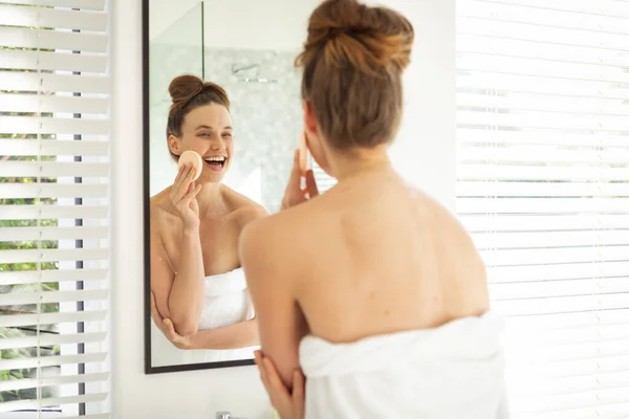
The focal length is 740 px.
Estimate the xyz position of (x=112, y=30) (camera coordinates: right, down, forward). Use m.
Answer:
(-0.48, -0.43, 1.77)

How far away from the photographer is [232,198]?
186cm

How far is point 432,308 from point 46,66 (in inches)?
43.0

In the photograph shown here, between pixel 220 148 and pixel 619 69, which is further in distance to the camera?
pixel 619 69

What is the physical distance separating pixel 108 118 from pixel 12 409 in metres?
0.71

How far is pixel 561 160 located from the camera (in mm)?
2393

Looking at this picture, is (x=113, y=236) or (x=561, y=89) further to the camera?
(x=561, y=89)

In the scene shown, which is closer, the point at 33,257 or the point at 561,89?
the point at 33,257

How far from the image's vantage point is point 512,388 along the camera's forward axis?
2311 mm

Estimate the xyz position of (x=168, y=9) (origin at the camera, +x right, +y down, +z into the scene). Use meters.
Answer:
(-0.36, -0.49, 1.80)

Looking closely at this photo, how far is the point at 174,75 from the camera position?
1797 mm

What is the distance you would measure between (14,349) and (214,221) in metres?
0.57

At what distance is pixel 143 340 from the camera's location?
1796 mm

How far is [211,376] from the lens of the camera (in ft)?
6.14

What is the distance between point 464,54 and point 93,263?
1.22 metres

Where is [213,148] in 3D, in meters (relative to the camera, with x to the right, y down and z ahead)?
(-0.25, -0.15, 1.84)

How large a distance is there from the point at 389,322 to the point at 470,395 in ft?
0.58

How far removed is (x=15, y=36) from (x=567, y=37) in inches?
65.9

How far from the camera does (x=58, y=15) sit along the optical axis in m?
1.71

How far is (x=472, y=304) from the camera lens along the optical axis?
3.87 feet

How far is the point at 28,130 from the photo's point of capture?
1.70m
